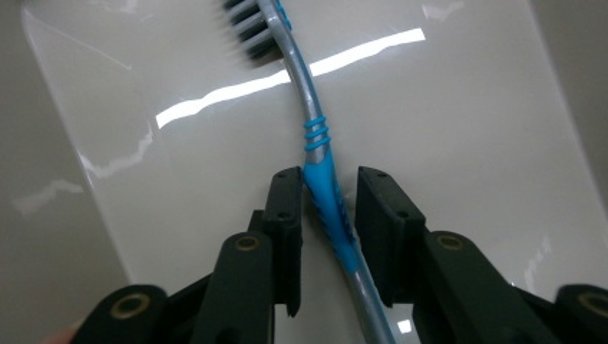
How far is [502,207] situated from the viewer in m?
0.12

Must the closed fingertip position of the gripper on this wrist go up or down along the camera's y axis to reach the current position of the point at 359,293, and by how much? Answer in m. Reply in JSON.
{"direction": "down", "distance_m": 0.029}

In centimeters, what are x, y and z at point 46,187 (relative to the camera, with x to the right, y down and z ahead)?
(-8.3, 0.5, 10.0)

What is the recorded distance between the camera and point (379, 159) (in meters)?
0.12

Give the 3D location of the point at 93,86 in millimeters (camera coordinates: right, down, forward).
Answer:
(-78, -32, 115)

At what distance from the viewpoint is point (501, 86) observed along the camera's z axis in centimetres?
11.4

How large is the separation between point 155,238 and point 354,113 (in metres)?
0.09

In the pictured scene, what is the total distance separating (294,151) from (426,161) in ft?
0.16

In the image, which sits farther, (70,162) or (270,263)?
(70,162)

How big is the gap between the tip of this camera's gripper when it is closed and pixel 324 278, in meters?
0.03

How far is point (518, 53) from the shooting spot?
0.373 ft

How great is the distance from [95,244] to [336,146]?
93mm

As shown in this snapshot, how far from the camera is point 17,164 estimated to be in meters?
0.09

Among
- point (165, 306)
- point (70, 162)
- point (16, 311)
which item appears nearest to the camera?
point (165, 306)

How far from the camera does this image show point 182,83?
11.6 centimetres

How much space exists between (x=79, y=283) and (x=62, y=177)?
3.7 centimetres

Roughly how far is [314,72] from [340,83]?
1.0 cm

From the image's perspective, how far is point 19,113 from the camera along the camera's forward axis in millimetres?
100

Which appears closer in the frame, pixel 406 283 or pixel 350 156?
pixel 406 283

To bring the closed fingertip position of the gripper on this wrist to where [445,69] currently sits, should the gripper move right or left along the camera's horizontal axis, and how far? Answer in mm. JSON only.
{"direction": "right", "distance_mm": 42}

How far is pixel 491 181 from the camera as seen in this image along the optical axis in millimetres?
116

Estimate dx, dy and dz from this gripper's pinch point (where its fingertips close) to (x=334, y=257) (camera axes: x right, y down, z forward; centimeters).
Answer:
(0.2, 2.4, 0.2)

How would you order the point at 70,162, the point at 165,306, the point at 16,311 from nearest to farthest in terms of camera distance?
the point at 165,306 < the point at 16,311 < the point at 70,162

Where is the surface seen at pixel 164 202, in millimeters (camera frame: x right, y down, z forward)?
(-53, 12, 118)

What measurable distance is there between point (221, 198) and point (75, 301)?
0.179ft

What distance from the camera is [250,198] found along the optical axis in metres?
0.12

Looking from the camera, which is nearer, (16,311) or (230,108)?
(16,311)
